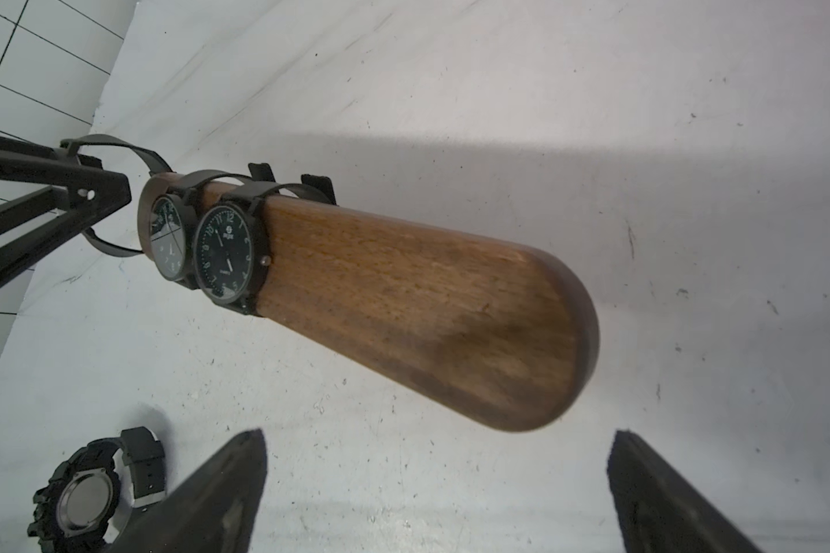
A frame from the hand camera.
In this wrist-cam shot, is the wooden stand near column 346, row 287 on the left or the right side of the fingers?
left
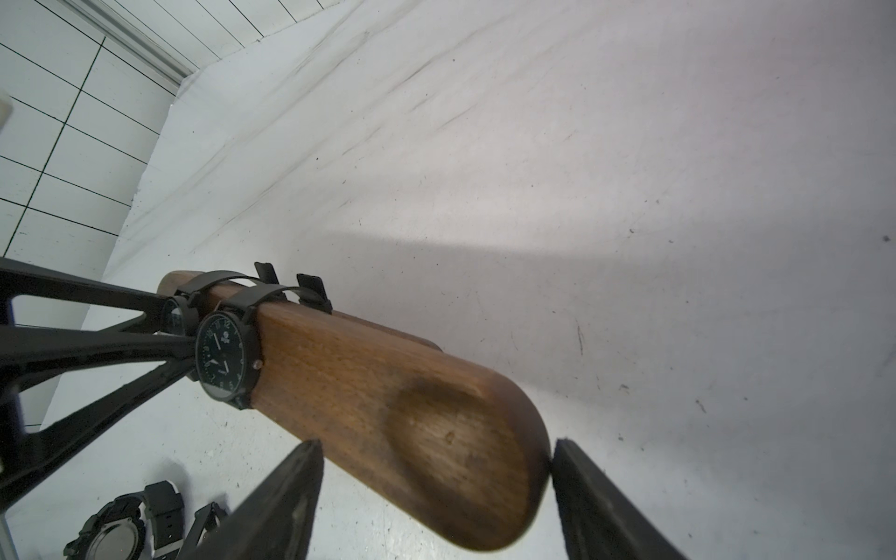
In this wrist-cam shot, is the slim black watch near column 228, row 346 on the left or the right side of the fingers?
left
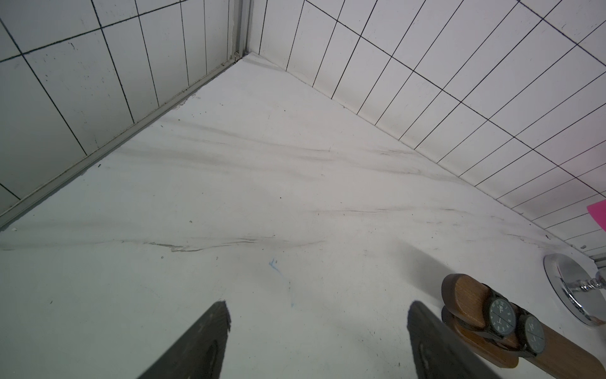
In this wrist-cam shot, is the wooden stand near column 565, row 361 on the left or the right side of the fingers?
right
